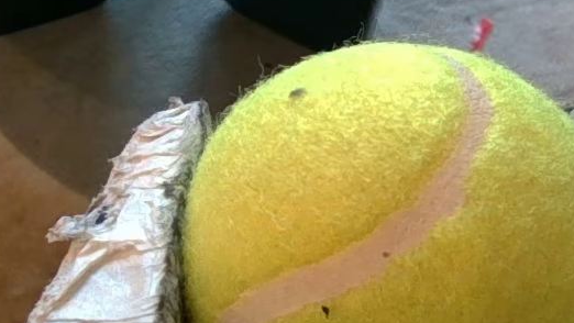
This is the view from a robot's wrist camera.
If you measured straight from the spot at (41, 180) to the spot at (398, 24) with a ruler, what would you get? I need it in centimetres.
It's about 51.9 cm.
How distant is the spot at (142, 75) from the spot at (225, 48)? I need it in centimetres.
Roughly 11.8 cm.
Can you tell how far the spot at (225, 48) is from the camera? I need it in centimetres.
That's 97.8 cm.
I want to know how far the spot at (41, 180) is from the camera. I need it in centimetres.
About 86.5 cm from the camera.
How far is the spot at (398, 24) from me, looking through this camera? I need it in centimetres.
I'd estimate 99.6 cm.
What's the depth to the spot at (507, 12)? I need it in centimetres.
Roughly 100.9 cm.
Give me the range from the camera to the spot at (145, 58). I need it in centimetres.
About 97.1 cm.
